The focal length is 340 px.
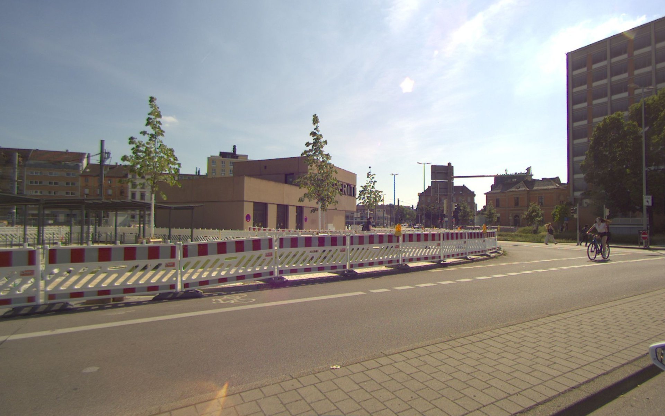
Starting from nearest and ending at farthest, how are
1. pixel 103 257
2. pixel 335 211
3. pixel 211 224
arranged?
pixel 103 257, pixel 211 224, pixel 335 211

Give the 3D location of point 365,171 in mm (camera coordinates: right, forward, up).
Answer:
(2417, 27393, 2995)

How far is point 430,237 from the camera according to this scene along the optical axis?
1185 cm

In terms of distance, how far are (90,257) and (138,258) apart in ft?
2.56

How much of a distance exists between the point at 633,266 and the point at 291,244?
11.0 m

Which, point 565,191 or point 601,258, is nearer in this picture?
point 601,258

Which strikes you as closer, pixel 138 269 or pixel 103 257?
pixel 103 257

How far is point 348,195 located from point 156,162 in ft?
101

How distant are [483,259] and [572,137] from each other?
77.8 m

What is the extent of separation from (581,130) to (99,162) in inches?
3354

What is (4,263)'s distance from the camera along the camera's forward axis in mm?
5593

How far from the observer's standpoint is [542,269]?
10.1 meters

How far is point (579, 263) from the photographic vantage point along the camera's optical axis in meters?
11.7

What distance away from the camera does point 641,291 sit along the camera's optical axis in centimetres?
633

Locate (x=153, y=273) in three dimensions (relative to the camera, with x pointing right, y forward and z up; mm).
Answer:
(-5086, 9544, -1687)

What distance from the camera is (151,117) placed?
1236 cm

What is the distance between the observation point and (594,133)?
1804 inches

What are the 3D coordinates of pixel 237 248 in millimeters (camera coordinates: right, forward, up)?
(-2210, 7685, -814)

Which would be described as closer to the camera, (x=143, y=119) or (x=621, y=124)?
(x=143, y=119)

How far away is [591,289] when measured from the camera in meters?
7.04

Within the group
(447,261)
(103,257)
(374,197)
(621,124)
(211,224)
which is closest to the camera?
(103,257)

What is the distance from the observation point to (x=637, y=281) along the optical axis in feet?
26.0

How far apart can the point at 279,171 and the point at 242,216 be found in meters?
10.5
